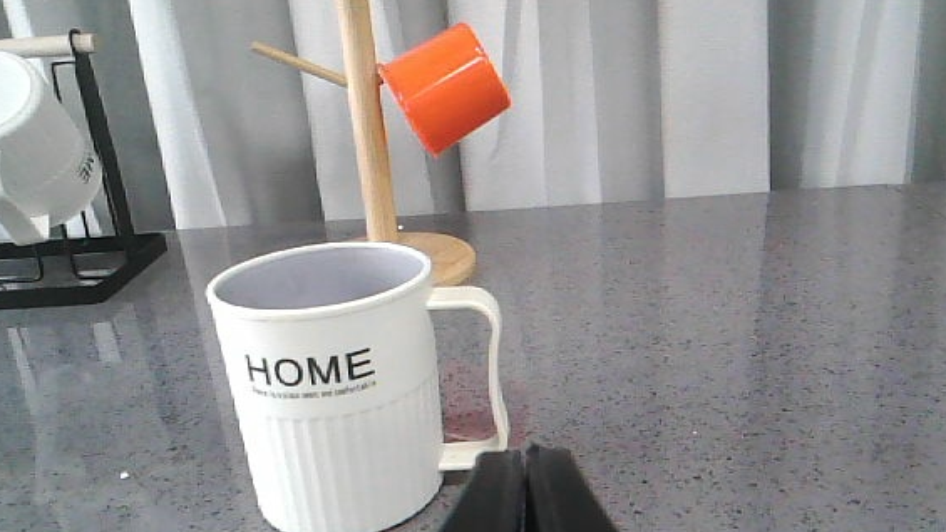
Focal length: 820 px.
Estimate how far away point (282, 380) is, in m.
0.291
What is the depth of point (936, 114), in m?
0.764
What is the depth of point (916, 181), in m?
0.787
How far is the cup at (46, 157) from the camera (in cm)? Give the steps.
Physical size ~ 10.8 cm
Endpoints: (46, 81), (46, 238)
Size in pixels = 238 - 81 = 157 px
Depth = focal length * physical size / size in pixels = 820 * 10.8 / 157 = 56.4 cm
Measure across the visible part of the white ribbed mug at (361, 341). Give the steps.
Physical size ~ 12.0 cm
Endpoints: (337, 243), (406, 518)
Size in pixels = sqrt((406 - 337)**2 + (518 - 243)**2) = 284 px
